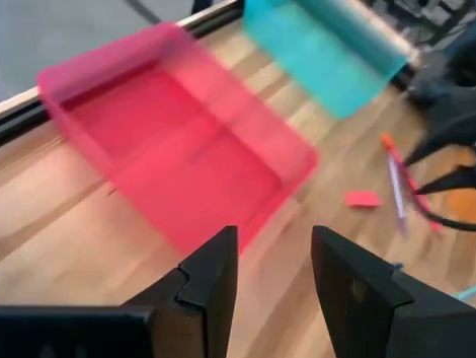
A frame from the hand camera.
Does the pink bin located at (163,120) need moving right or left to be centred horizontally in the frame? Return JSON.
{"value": "right"}

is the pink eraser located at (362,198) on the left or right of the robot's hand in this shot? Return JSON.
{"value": "right"}

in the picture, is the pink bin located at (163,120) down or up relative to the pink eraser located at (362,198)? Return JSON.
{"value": "up"}

